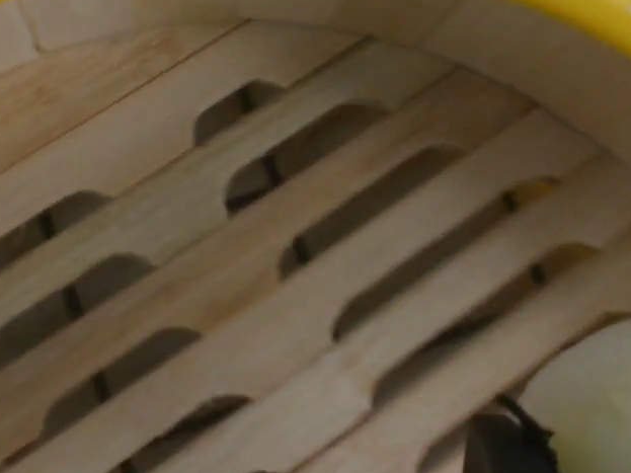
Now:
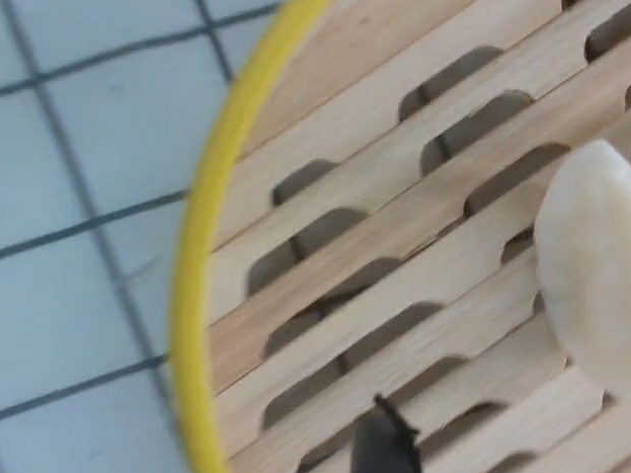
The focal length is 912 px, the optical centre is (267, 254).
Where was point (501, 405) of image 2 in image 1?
out of view
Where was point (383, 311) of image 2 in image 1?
out of view
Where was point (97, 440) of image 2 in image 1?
out of view
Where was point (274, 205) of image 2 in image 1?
out of view
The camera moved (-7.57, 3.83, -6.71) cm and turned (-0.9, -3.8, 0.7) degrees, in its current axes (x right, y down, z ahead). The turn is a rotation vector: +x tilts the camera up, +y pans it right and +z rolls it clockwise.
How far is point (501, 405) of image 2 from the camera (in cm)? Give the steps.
In image 1: out of view, so can't triangulate
Depth by eye ≈ 23.0 cm
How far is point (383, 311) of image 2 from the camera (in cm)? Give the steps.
In image 1: out of view, so can't triangulate
Depth by eye ≈ 22.6 cm
